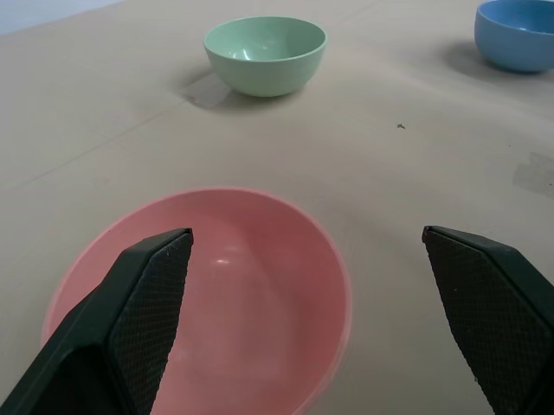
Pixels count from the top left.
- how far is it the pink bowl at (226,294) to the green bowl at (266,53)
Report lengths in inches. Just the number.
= 11.7
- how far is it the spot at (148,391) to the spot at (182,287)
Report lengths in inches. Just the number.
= 1.2
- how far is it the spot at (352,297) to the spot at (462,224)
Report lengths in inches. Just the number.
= 4.1
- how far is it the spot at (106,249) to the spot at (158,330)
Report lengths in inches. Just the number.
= 4.8
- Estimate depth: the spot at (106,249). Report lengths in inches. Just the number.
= 7.0
